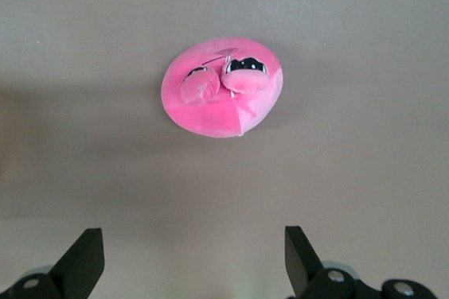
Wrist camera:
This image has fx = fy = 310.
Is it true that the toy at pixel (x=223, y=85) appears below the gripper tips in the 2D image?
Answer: No.
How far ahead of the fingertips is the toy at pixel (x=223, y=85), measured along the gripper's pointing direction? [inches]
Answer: 9.2 inches.
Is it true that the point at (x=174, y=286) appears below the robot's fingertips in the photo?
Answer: Yes.
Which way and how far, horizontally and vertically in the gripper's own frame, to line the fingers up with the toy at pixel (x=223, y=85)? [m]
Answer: 0.023 meters to the right, 0.077 meters up.
